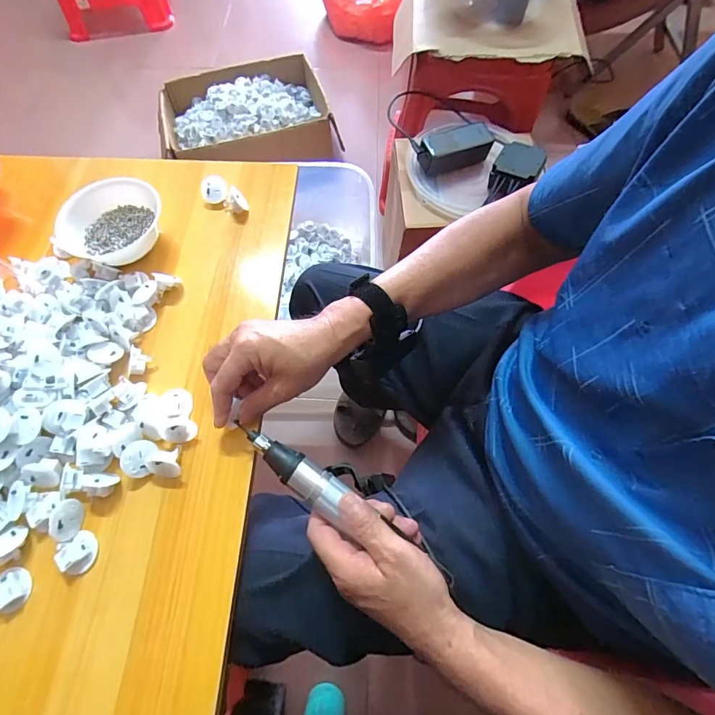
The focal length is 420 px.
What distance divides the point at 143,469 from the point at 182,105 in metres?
1.087

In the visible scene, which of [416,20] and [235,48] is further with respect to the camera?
[235,48]

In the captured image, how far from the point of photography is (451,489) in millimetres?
459

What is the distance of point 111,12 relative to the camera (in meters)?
1.200

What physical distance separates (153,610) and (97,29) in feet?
5.778

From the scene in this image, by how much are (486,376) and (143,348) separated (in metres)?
0.394

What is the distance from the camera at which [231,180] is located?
0.517 m

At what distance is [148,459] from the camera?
37.2 centimetres

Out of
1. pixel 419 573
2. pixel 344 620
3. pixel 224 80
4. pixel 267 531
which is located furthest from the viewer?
pixel 224 80

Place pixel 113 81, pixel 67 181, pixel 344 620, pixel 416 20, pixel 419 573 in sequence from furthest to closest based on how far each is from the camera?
1. pixel 113 81
2. pixel 416 20
3. pixel 67 181
4. pixel 344 620
5. pixel 419 573

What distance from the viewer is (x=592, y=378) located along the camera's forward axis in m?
0.285

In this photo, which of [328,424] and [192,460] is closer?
[192,460]

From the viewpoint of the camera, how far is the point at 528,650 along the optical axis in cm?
32.8

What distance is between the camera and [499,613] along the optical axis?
0.392m

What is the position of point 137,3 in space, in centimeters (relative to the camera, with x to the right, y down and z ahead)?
(-71.5, -115.2, 121.9)

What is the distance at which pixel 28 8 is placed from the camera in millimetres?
1412

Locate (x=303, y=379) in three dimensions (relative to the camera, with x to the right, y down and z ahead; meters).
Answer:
(-0.050, 0.018, 0.372)

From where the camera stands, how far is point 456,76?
2.496ft

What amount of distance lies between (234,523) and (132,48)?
152.7 cm

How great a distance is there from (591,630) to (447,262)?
1.071ft

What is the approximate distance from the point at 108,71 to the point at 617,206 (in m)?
1.708

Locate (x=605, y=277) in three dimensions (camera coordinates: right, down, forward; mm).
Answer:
(165, -56, 290)

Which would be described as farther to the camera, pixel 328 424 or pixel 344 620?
pixel 328 424
